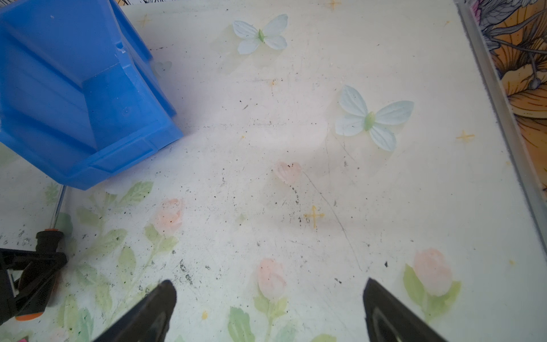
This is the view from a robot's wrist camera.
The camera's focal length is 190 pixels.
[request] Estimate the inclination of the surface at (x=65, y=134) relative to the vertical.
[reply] ~1°
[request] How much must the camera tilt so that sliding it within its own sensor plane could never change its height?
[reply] ~21°
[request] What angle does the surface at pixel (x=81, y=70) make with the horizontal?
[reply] ~89°
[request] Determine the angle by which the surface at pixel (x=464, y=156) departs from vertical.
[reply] ~90°
